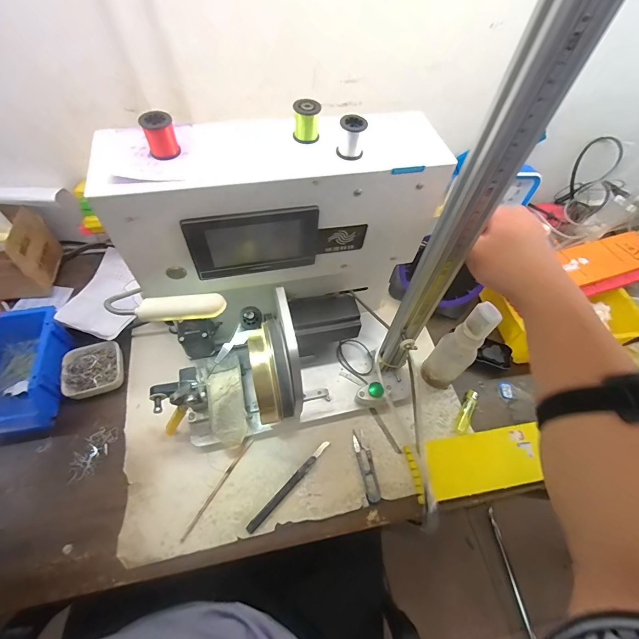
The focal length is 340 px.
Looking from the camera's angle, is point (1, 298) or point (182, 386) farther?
point (1, 298)

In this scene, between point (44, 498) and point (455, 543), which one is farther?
point (455, 543)

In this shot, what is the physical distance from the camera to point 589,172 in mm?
769

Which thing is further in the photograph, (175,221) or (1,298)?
(1,298)

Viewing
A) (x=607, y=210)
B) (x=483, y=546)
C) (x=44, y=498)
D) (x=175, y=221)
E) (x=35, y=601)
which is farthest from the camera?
(x=483, y=546)

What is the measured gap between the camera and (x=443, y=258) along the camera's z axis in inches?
13.31

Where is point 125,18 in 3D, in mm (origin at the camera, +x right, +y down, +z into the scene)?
(-260, -403, 449)

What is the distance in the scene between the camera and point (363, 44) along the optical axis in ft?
1.718

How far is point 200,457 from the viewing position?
0.495 meters

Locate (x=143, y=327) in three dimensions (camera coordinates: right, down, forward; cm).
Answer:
(-31.2, 1.5, 59.5)

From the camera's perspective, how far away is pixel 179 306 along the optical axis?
1.044 feet

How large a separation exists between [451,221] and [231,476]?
441 millimetres

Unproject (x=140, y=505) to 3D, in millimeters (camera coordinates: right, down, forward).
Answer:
(-245, 253, 458)

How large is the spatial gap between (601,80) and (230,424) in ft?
3.325

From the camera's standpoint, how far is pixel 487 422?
546 mm

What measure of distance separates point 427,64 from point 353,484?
67.9 cm

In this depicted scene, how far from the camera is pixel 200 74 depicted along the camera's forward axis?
0.503 meters

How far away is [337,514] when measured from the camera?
470 mm

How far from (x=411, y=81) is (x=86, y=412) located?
75.6cm

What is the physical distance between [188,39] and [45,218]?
0.410 m

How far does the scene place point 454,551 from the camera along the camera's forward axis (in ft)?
3.529

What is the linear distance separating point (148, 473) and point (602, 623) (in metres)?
0.498

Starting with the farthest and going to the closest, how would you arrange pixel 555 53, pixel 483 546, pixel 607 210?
pixel 483 546 → pixel 607 210 → pixel 555 53
